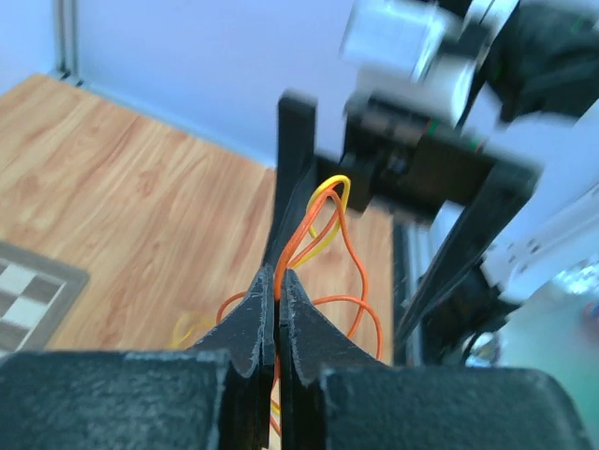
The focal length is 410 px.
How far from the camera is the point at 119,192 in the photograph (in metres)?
0.591

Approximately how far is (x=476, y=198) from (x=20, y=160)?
0.608 m

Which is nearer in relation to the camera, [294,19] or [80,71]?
[294,19]

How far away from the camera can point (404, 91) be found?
0.693ft

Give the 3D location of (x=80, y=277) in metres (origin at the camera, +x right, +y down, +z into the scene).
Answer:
(-0.257, 0.061, 0.460)

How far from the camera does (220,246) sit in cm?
59.9

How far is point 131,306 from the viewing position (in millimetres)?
486

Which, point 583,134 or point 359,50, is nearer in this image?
point 359,50

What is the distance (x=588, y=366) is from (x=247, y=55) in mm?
811

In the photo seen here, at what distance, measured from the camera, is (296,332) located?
0.088 metres

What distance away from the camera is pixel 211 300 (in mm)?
534

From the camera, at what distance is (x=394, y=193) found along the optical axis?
279mm

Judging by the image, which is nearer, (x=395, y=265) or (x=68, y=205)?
(x=68, y=205)

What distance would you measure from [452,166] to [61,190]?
536 millimetres

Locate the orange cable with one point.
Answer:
(351, 251)

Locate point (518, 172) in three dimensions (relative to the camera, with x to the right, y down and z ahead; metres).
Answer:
(0.108, -0.026, 0.204)

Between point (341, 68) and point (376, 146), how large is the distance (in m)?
0.505

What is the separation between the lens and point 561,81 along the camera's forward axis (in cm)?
26.3
